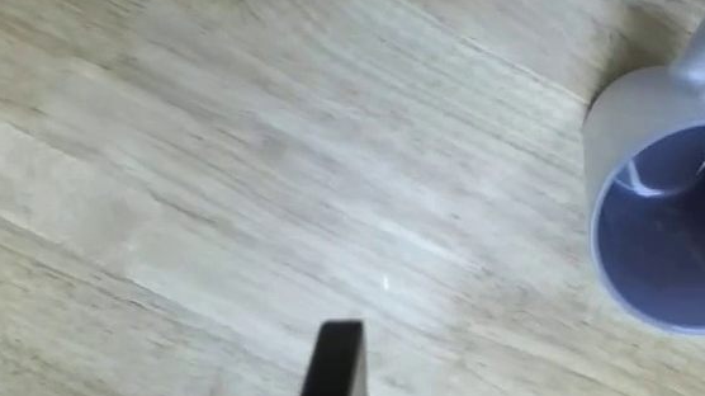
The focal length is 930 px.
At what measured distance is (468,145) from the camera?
0.462 meters

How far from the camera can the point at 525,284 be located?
1.585ft

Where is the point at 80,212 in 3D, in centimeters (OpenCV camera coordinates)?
(-14.2, 0.8, 50.9)

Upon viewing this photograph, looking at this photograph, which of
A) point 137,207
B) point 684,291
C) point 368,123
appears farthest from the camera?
point 137,207

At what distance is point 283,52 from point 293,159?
0.054 m

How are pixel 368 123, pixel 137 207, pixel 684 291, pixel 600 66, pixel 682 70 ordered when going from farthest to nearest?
1. pixel 137 207
2. pixel 368 123
3. pixel 600 66
4. pixel 682 70
5. pixel 684 291

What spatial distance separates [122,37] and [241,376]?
0.194 m

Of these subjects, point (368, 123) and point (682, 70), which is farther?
point (368, 123)

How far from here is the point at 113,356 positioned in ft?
1.764

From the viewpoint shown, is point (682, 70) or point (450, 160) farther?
point (450, 160)

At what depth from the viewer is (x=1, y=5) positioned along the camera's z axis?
0.476 metres

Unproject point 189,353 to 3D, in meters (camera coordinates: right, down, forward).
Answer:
(-0.090, 0.088, 0.530)

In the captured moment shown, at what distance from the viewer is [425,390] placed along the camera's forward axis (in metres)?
0.515

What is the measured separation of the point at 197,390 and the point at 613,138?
0.294 m

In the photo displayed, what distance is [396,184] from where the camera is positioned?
0.476 metres

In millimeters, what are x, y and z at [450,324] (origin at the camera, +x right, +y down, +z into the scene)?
(54, 69, 499)

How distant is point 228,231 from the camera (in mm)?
500

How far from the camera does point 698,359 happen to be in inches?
19.01

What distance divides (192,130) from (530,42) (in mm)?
175

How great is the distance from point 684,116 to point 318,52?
0.194 m

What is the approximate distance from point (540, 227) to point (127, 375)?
25.0cm

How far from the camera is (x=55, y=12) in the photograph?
0.472m

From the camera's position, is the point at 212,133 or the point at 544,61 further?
the point at 212,133
